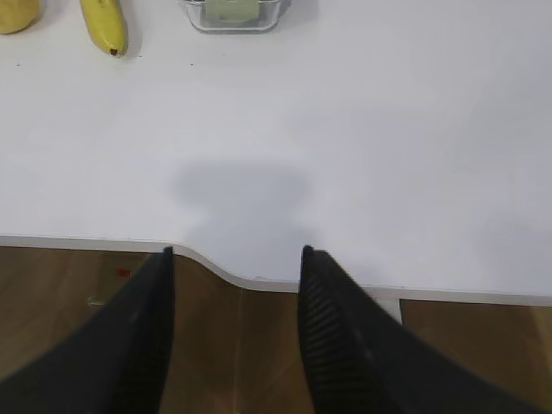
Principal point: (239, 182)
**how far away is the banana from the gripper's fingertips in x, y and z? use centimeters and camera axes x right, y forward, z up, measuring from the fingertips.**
-12.0, 31.0, 17.9

